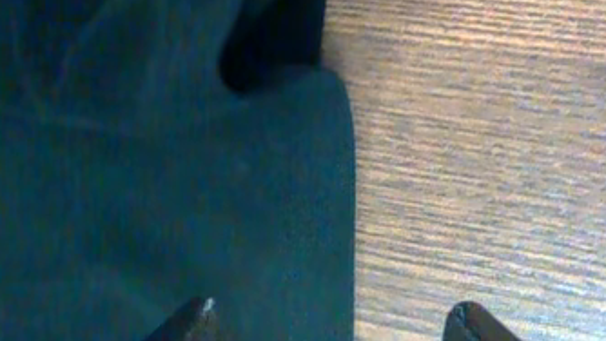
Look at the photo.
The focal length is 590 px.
How far away from the viewer does pixel (204, 202) sit in inches?
7.9 inches or so.

Find the depth of pixel (225, 267). Measure in inches.
Its depth is about 7.9 inches.

Does pixel (456, 49) appear closer to the camera than pixel (2, 133) in this picture?
yes

Range to pixel (234, 289) in inches?
About 7.9 inches from the camera.

Tell me the distance from the camera to pixel (381, 307). Measure in inches.
The depth is 7.5 inches.

Please report the distance between the lens and pixel (347, 155). Measure in inches.
That's 7.5 inches.

Now find how far pixel (2, 133) is from pixel (204, 202). Measure in inches.
I get 3.4 inches.

How far is pixel (347, 155) located from pixel (234, 289) in inches?
2.3 inches

